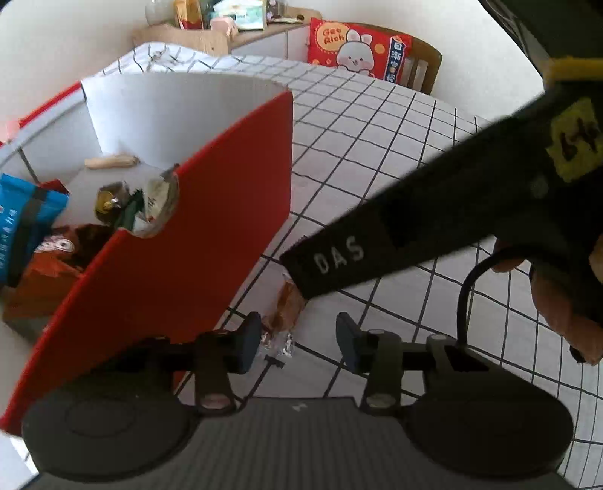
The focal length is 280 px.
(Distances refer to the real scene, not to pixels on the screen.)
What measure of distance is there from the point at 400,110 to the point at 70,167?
0.449 meters

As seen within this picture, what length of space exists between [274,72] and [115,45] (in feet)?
1.688

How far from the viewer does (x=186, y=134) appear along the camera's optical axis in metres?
0.208

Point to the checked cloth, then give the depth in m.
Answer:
(377, 158), 0.279 m

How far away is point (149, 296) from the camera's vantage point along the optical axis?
99mm

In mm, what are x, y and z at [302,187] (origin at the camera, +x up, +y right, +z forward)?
(57, 3, 247)

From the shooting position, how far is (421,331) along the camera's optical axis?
6.70 inches

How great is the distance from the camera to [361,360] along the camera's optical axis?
91 millimetres

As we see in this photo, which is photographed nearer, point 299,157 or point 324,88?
point 299,157

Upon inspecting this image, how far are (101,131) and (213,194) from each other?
0.875 ft

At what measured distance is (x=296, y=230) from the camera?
21.7cm

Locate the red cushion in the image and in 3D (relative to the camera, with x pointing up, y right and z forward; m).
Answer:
(358,49), at (0.674, 0.199, 0.750)

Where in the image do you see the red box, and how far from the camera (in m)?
[181,264], 0.113 m

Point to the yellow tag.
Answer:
(577,138)

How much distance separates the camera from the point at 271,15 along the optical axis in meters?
0.736

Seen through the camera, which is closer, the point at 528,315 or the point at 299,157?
the point at 528,315

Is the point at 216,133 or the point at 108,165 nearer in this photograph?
the point at 216,133

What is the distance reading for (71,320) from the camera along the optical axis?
0.064 meters

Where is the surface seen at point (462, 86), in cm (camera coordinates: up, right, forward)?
(61.3, 61.1, 78.5)

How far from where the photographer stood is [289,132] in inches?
6.32

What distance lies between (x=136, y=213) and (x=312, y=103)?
28.6 centimetres
